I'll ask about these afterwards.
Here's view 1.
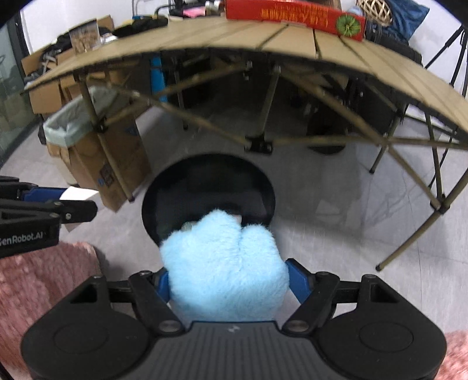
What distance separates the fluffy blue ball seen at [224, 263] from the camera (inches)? Around 4.3 inches.
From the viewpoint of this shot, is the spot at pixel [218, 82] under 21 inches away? No.
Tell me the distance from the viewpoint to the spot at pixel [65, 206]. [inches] Around 5.0 inches.
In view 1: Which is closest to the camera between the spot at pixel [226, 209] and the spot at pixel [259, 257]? The spot at pixel [259, 257].
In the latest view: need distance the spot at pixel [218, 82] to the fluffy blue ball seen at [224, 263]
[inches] Around 55.5 inches.
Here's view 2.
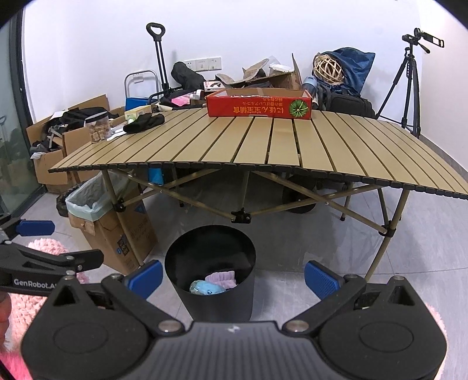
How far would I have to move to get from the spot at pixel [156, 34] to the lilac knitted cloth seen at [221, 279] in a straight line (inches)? Around 51.3 inches.
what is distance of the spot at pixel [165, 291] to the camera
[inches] Around 28.4 inches.
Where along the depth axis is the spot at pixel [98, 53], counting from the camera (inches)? Around 45.0 inches.
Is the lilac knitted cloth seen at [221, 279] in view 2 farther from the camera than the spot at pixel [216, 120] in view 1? No.
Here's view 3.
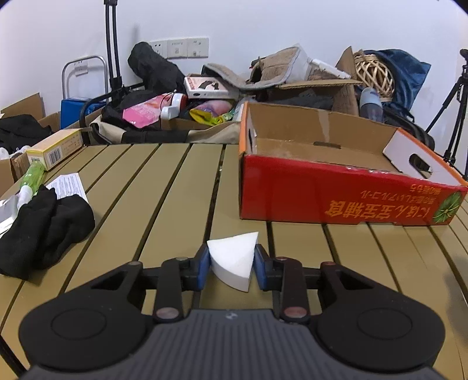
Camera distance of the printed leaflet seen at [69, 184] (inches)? Around 10.3 inches.
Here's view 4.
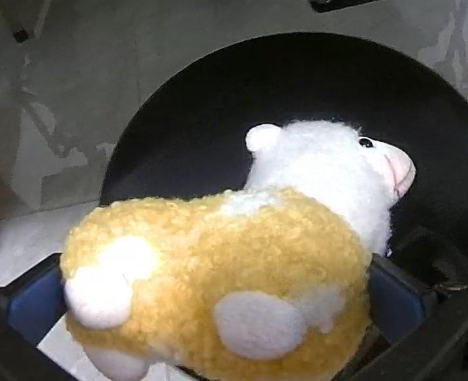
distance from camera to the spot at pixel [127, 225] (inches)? Around 4.9 inches.
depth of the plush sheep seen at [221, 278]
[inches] Around 4.4 inches.
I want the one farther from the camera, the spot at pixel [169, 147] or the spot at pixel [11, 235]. The spot at pixel [11, 235].
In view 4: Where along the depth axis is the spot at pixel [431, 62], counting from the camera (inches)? Around 24.1 inches.
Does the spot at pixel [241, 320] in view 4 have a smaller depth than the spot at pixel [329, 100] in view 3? Yes.
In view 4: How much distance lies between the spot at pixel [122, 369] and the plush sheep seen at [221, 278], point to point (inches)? Around 1.5 inches.
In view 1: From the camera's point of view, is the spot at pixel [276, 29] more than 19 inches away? No.
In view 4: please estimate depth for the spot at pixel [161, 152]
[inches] Around 11.7 inches.
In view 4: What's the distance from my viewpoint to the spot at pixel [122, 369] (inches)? Around 4.8 inches.
